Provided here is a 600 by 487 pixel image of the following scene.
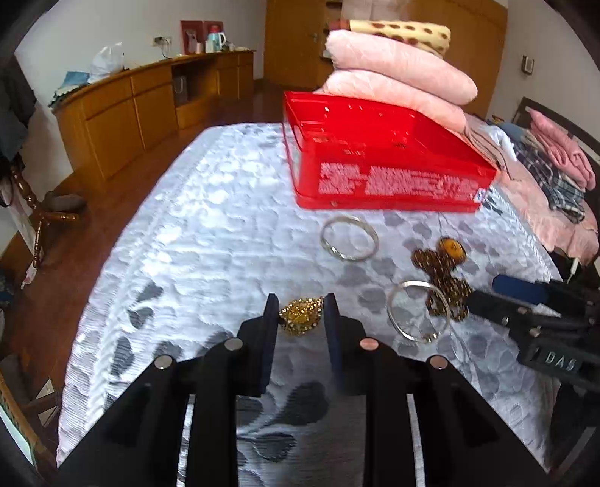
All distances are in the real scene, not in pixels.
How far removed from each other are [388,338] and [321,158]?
0.141m

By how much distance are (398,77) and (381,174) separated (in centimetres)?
83.9

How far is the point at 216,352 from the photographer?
0.234 ft

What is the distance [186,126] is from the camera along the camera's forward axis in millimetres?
1541

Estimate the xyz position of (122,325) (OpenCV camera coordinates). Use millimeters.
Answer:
(-123, 57, 119)

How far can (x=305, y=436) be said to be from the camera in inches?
3.57

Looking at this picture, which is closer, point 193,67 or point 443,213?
point 443,213

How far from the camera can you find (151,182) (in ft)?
3.454

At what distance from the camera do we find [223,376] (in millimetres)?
61

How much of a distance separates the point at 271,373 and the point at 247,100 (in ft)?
9.493

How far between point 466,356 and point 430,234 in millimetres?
123

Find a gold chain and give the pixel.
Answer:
[302,315]

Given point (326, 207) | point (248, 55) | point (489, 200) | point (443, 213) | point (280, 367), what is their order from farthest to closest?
point (248, 55) > point (489, 200) > point (443, 213) > point (326, 207) > point (280, 367)

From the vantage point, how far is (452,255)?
178 mm

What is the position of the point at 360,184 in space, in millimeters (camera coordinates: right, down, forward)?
(53, -52, 197)

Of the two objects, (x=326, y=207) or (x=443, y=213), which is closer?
(x=326, y=207)

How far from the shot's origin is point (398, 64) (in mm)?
633

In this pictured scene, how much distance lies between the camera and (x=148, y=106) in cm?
110.1
